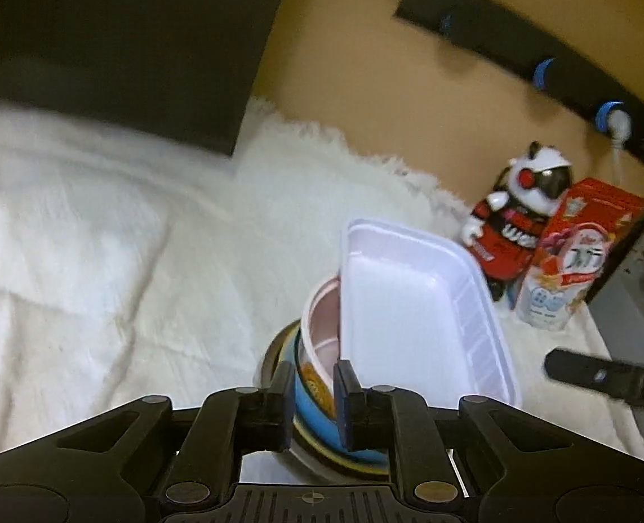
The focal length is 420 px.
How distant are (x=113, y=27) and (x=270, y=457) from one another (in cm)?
46.6

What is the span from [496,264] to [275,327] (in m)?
0.323

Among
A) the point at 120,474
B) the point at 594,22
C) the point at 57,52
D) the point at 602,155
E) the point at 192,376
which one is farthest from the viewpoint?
the point at 602,155

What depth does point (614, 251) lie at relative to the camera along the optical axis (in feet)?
1.961

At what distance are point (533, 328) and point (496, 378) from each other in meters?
0.383

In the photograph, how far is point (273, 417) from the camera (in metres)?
0.096

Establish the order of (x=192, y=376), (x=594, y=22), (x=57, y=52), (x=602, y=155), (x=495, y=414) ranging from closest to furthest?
(x=495, y=414), (x=192, y=376), (x=57, y=52), (x=594, y=22), (x=602, y=155)

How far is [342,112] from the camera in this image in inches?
22.37

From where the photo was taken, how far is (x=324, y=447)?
0.260 m

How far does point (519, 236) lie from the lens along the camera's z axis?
521mm

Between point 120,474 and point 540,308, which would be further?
point 540,308

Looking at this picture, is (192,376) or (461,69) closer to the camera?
(192,376)

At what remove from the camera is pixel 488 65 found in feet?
1.675

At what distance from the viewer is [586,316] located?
607 millimetres

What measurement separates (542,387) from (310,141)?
1.508 feet

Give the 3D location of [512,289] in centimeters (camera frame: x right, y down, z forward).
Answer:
(29.0, 4.1, 59.7)

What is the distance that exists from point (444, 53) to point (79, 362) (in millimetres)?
556

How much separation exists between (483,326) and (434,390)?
0.062m

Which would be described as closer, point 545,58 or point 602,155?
point 545,58

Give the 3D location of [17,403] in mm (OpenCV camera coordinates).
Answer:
(-236, 110, 251)

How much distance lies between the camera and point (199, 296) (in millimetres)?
404

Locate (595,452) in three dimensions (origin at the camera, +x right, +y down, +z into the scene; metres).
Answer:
(0.053, 0.036, 0.063)

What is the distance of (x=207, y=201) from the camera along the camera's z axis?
0.483 m
